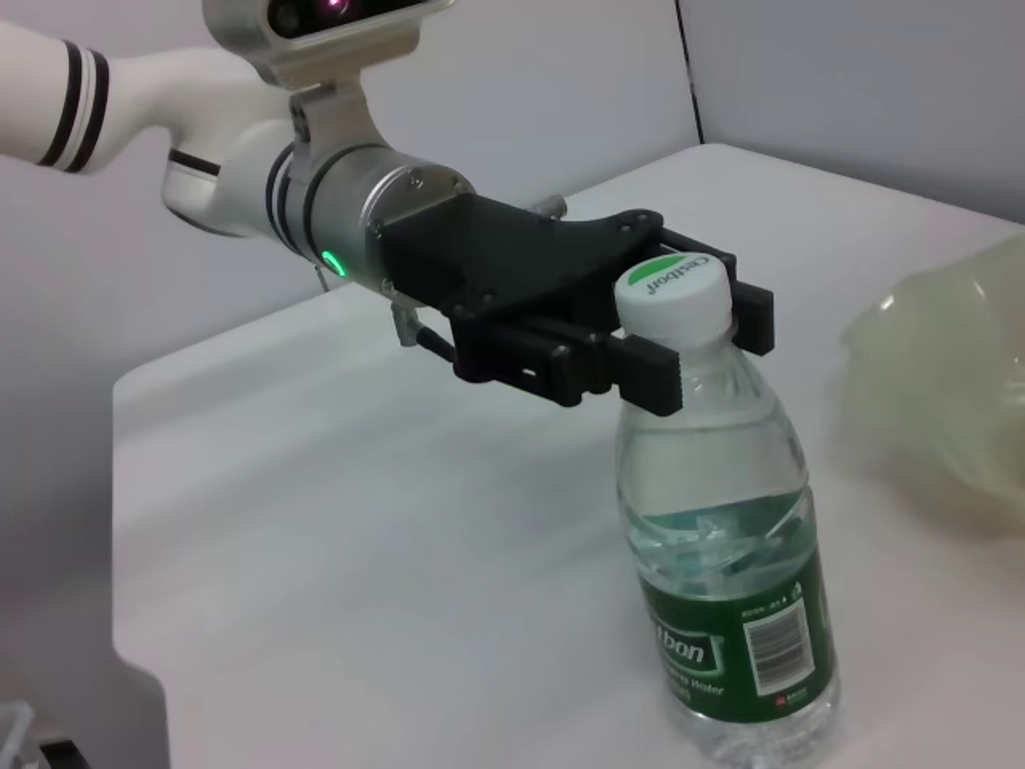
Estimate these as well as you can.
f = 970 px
(1) 5 cm wide hole, the cap pass or not
Yes or no?
Solution: yes
(2) What's the depth to the bottle in cm?
Solution: Estimated at 28.9 cm.
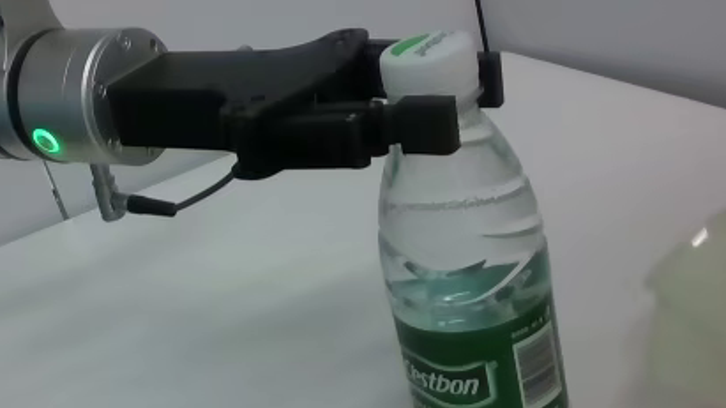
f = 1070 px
(3) What's the depth to the bottle in cm?
Solution: Estimated at 37.7 cm.
